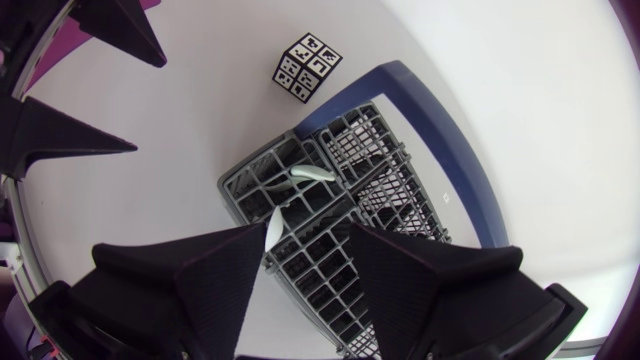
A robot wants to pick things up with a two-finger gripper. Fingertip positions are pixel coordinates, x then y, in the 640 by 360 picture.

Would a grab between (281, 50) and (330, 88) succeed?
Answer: Yes

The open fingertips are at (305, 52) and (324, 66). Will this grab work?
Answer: No

